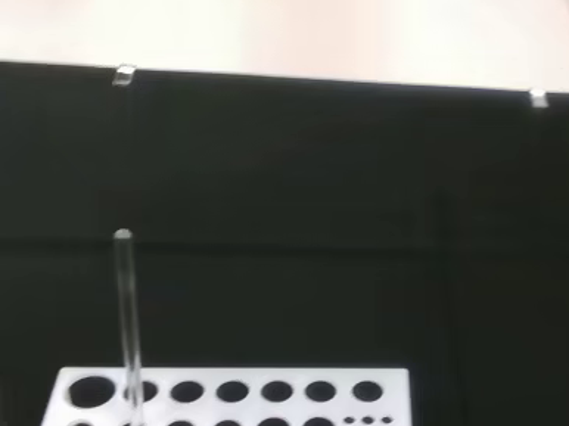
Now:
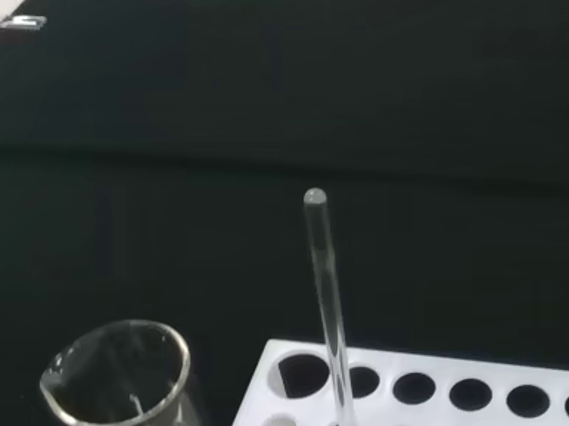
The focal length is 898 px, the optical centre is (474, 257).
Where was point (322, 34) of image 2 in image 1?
[70, 128]
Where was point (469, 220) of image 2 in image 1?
[218, 276]
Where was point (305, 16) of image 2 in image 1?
[53, 113]
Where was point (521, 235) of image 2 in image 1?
[263, 285]
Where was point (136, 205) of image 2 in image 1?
out of view
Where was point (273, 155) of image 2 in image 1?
[34, 232]
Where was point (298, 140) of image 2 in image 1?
[57, 219]
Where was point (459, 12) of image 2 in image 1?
[196, 109]
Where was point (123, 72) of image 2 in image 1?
out of view
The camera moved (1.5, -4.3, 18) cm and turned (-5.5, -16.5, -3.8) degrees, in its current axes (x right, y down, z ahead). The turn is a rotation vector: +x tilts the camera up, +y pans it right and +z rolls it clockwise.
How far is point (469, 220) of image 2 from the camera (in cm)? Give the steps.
Same point in image 1: (218, 276)
Lens distortion: small
Corrected for the turn = (218, 276) rotated by (5.5, 16.5, 3.8) degrees = (485, 182)
Parallax in y = 182 - 220 = -38 px
Pixels from centre = 182 - 257 = -75 px
Depth = (focal length · move down - pixels from centre · move ahead) / parallax = (898 · (-4.3) - (-75) · 18) / (-38) = (-3861.4 - (-1350)) / (-38) = -2511.4 / (-38) = 66.1 cm
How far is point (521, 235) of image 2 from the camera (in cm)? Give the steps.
Same point in image 1: (263, 285)
Lens distortion: small
Corrected for the turn = (263, 285) rotated by (5.5, 16.5, 3.8) degrees = (527, 193)
Parallax in y = 193 - 235 = -42 px
Pixels from centre = 193 - 257 = -64 px
Depth = (focal length · move down - pixels from centre · move ahead) / parallax = (898 · (-4.3) - (-64) · 18) / (-42) = (-3861.4 - (-1152)) / (-42) = -2709.4 / (-42) = 64.5 cm
